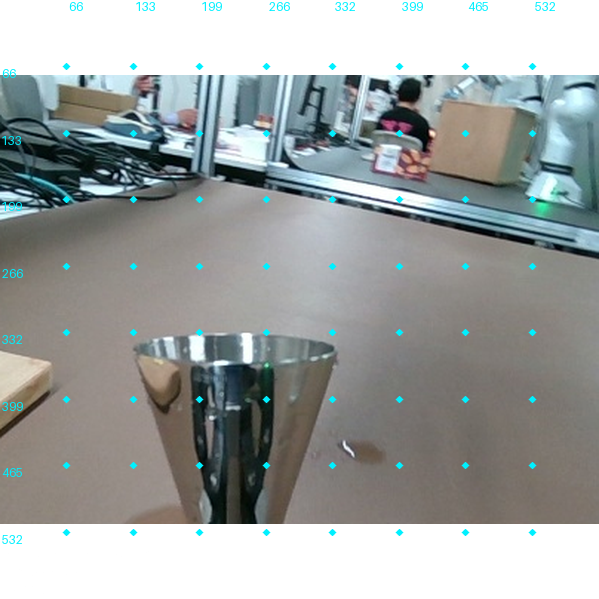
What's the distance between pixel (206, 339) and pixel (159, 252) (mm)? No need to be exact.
578

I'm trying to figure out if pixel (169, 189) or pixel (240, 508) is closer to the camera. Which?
pixel (240, 508)

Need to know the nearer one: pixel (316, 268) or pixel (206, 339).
pixel (206, 339)

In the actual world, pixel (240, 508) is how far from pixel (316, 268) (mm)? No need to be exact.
642

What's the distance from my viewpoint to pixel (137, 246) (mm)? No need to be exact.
705

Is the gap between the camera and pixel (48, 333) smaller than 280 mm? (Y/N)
N

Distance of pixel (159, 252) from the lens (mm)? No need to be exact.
700

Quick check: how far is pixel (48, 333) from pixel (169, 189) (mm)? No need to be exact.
742

